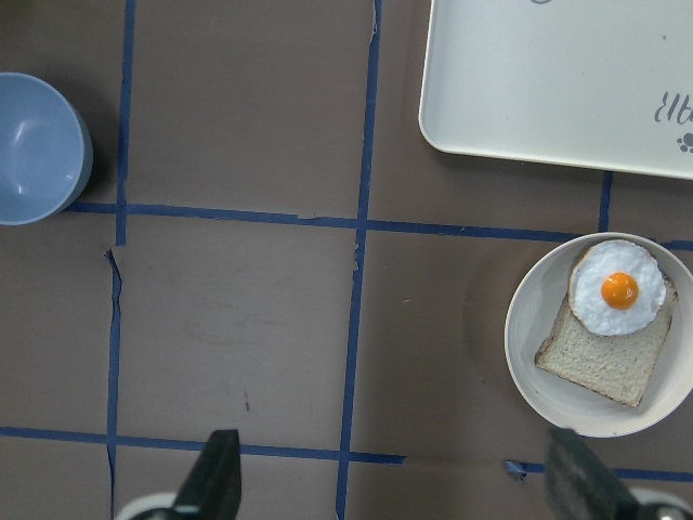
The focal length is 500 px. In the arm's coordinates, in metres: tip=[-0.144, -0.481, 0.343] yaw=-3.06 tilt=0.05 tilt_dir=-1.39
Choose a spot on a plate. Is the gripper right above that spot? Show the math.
Plate: at (561, 401)
Where the gripper would land: (363, 299)
Offset right in the image ≈ 0.197 m
Offset up in the image ≈ -0.103 m
Image right, in the arm's axes = (cos(yaw), sin(yaw)) = (cos(-3.06), sin(-3.06)) = (-0.997, -0.082)
Image up, in the arm's axes = (-sin(yaw), cos(yaw)) = (0.082, -0.997)
Move = offset right · image right + offset up · image up = 0.197 · (-0.997, -0.082) + (-0.103) · (0.082, -0.997) = (-0.205, 0.087) m
Target = tip + move = (-0.144, -0.481) + (-0.205, 0.087) = (-0.349, -0.394) m
Length of the move = √((-0.205)² + 0.087²) = 0.223 m
Lined up (within 0.02 m)? 0.223 ≥ 0.02, so no
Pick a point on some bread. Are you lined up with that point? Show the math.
Bread: at (612, 365)
Where the gripper would land: (363, 299)
Offset right in the image ≈ 0.243 m
Offset up in the image ≈ -0.065 m
Image right, in the arm's axes = (cos(yaw), sin(yaw)) = (cos(-3.06), sin(-3.06)) = (-0.997, -0.082)
Image up, in the arm's axes = (-sin(yaw), cos(yaw)) = (0.082, -0.997)
Move = offset right · image right + offset up · image up = 0.243 · (-0.997, -0.082) + (-0.065) · (0.082, -0.997) = (-0.248, 0.045) m
Target = tip + move = (-0.144, -0.481) + (-0.248, 0.045) = (-0.392, -0.436) m
Length of the move = √((-0.248)² + 0.045²) = 0.252 m
Lined up (within 0.02 m)? 0.252 ≥ 0.02, so no
